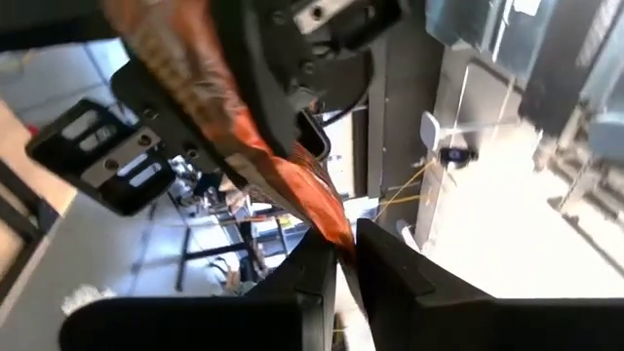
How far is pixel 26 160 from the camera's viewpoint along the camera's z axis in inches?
26.63

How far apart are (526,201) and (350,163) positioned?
181.7 cm

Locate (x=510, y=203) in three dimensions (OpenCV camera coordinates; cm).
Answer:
(149.3, 20.4, 241.8)

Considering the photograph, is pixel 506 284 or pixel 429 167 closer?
pixel 506 284

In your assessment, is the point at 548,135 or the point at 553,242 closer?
the point at 548,135

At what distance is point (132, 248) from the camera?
7.917 feet

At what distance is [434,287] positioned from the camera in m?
0.060

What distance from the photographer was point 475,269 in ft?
10.143

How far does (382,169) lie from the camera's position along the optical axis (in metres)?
3.733

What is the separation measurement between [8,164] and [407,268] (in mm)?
862

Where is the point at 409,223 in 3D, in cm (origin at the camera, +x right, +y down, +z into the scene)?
(124.0, 63.5, 426.4)

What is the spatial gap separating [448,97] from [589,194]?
151.3cm

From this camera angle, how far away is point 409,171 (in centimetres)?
379.8

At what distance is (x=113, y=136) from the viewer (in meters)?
0.158

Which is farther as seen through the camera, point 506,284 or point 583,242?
point 506,284

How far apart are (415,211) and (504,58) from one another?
8.476 feet

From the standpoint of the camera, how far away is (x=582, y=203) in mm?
1820
